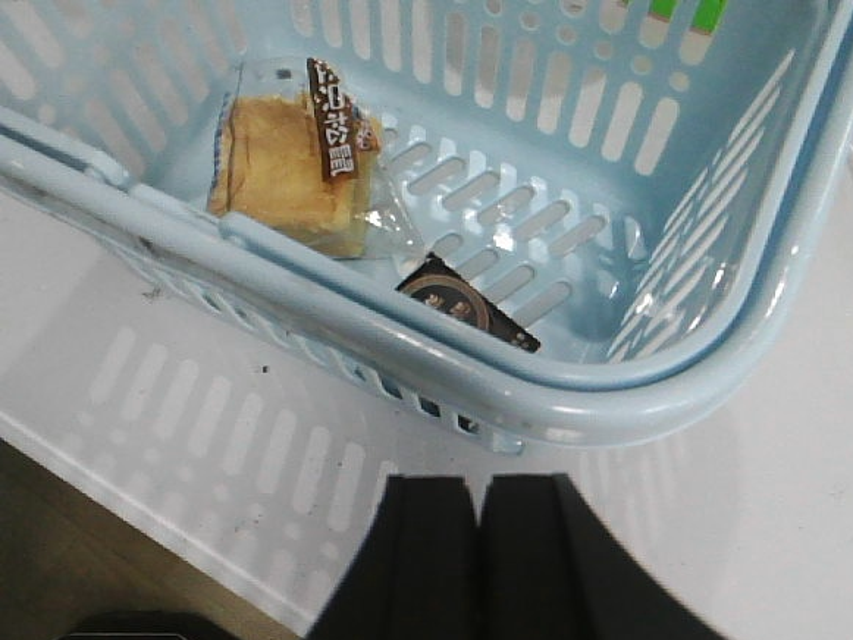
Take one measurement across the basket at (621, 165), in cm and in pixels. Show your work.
Physical size ≈ 20.2 cm
Edge pixels: (78, 225), (818, 225)
Apparent size = 818 - 78 = 740 px
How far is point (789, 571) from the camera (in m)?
0.338
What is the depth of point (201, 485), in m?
0.345
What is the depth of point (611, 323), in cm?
38.1
